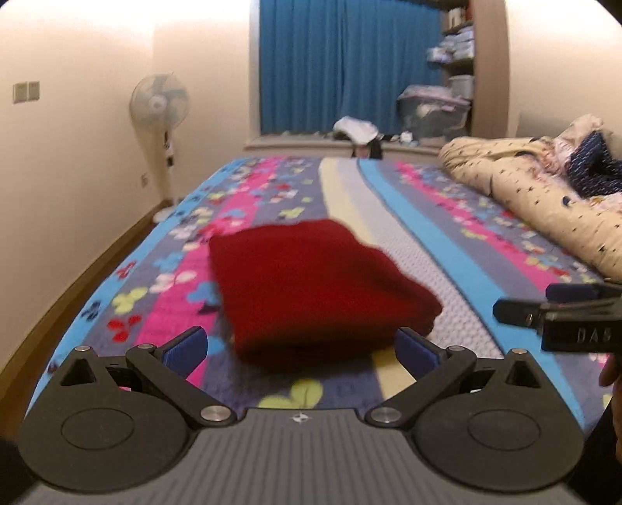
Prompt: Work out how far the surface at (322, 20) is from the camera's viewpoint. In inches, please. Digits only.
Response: 80.8

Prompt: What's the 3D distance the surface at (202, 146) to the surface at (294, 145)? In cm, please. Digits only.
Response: 71.8

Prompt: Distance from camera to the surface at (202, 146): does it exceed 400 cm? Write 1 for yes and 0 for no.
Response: 0

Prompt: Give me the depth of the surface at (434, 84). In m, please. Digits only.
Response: 2.352

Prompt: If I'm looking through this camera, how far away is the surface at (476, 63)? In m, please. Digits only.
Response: 1.698

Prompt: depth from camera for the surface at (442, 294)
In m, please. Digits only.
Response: 0.451

